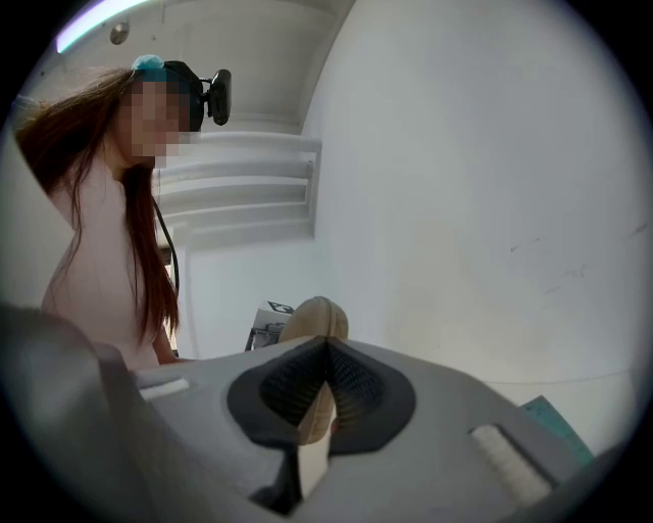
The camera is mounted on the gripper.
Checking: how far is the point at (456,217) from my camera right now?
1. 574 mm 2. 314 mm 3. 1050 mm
2. 314 mm

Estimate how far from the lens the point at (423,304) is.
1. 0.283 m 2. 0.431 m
2. 0.431 m

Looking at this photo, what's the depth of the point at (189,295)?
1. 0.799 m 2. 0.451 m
1. 0.799 m

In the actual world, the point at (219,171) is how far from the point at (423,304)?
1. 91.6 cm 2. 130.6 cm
2. 130.6 cm

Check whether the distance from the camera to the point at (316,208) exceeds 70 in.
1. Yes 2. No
2. No

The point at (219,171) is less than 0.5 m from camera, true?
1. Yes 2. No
2. No

